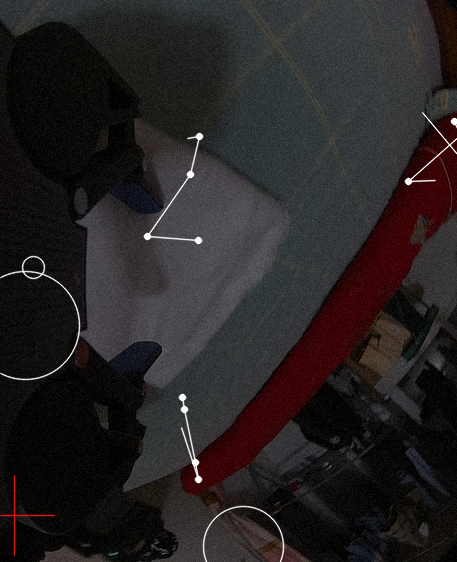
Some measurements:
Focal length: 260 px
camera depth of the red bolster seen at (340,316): 0.59 metres
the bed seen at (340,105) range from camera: 0.23 metres
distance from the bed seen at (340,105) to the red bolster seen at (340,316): 0.49 metres
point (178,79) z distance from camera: 0.13 metres
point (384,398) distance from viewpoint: 1.73 metres
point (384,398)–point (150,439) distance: 2.13 metres
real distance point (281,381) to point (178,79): 0.71 metres
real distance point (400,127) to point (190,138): 0.48 metres
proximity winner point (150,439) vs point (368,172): point (368,172)
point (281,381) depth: 0.67 metres
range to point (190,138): 0.16 metres
